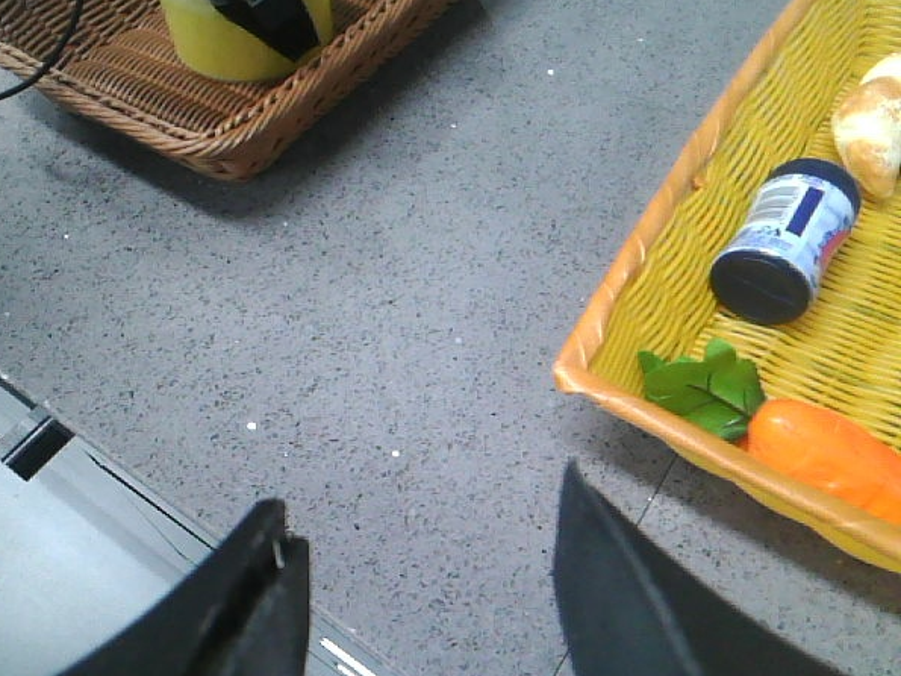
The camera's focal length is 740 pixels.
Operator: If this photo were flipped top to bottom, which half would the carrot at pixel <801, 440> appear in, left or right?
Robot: Right.
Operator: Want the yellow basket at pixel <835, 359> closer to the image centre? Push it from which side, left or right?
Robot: Right.
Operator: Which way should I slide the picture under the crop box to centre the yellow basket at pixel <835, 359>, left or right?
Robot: Left.
